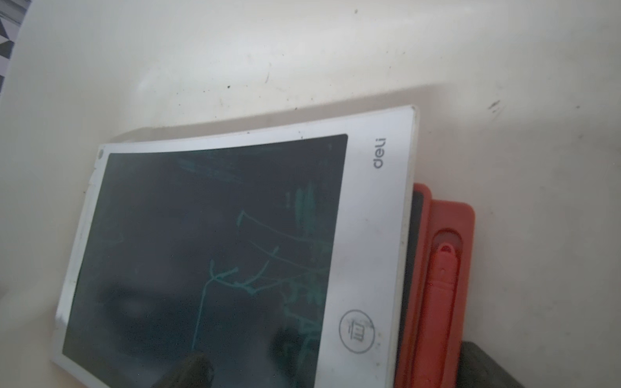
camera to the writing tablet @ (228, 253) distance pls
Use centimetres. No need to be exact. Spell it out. Thirteen centimetres
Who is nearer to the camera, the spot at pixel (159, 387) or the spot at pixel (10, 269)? The spot at pixel (159, 387)
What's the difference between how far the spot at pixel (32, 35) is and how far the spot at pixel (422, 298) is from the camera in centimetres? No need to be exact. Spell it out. Seven centimetres
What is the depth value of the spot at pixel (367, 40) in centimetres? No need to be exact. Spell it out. Thirteen centimetres
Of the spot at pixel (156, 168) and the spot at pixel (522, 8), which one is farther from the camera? The spot at pixel (156, 168)
